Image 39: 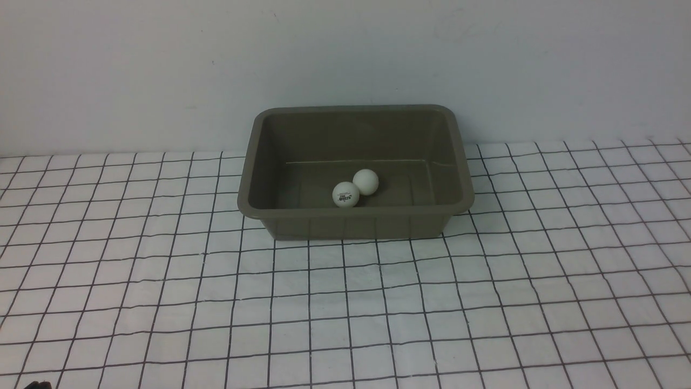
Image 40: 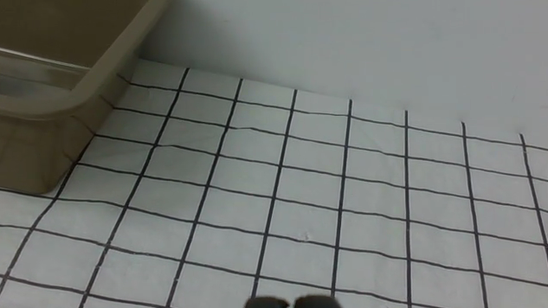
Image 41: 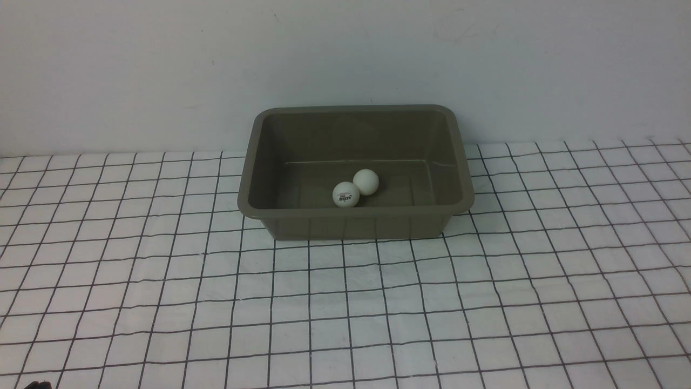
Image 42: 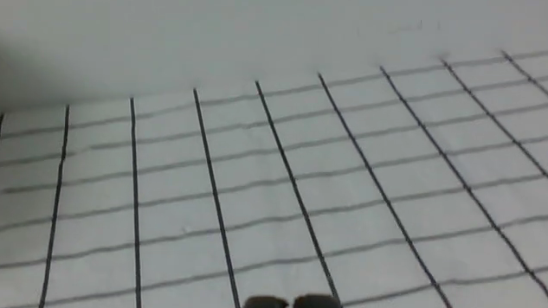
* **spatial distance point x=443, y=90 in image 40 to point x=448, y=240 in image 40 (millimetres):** 165
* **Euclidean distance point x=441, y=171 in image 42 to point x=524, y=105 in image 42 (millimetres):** 105
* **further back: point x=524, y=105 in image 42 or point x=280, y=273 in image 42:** point x=524, y=105 in image 42
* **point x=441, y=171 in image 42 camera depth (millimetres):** 484
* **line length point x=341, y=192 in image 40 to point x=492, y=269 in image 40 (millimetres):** 119
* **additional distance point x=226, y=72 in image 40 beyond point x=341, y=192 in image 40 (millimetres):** 117
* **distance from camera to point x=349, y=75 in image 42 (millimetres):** 614
